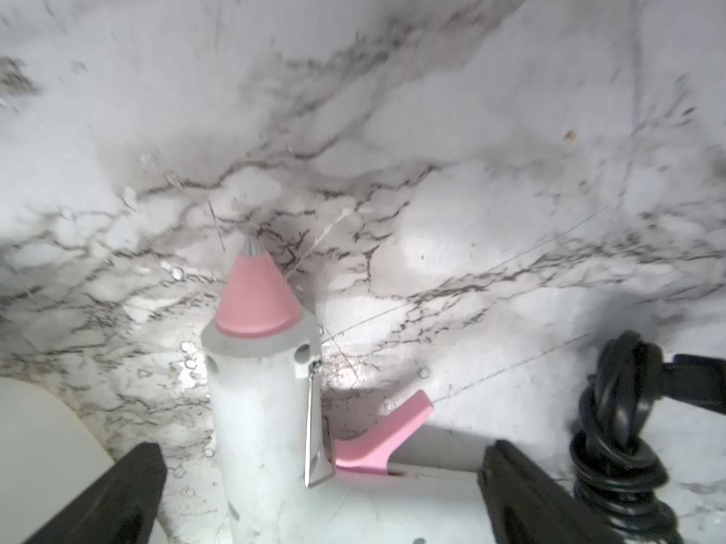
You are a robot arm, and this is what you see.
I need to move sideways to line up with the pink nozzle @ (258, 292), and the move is 2.3 centimetres to the left.
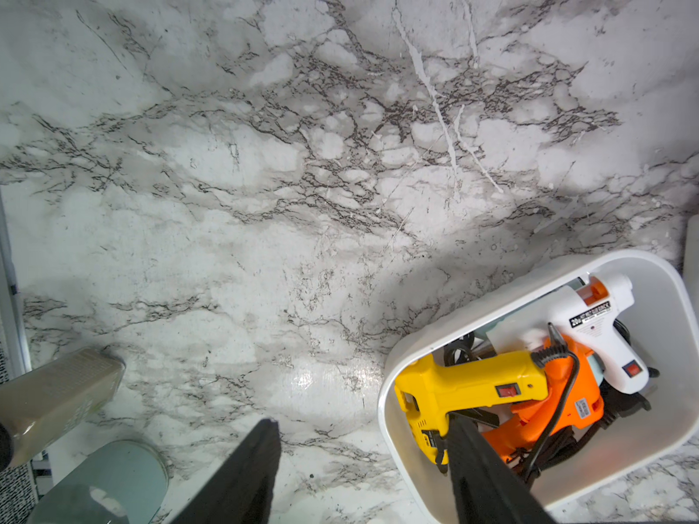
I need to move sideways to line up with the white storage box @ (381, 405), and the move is 1.6 centimetres to the right.
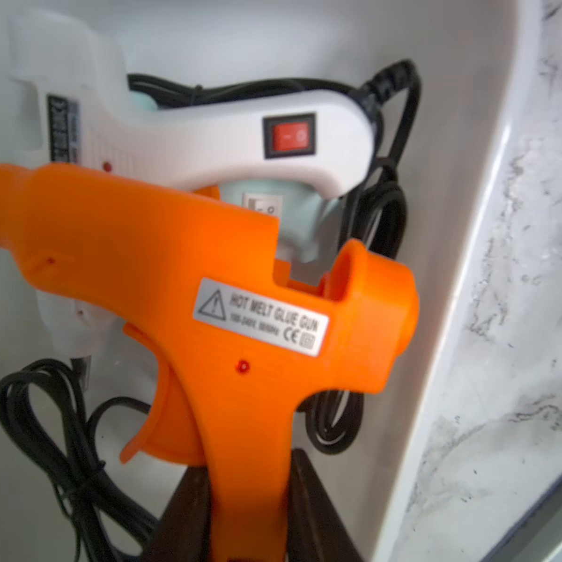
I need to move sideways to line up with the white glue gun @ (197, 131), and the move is 1.3 centimetres to the left.
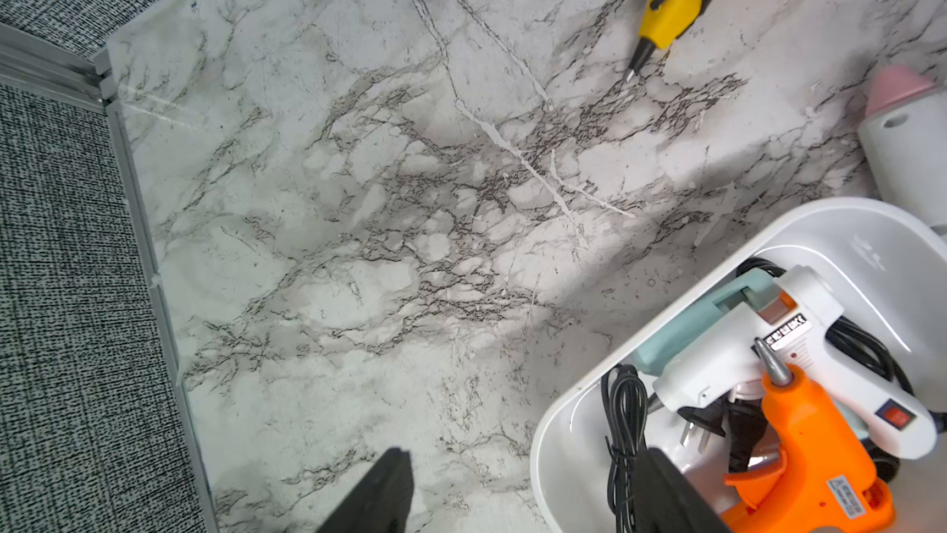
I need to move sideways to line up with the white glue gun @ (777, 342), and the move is 13.4 centimetres to the right.
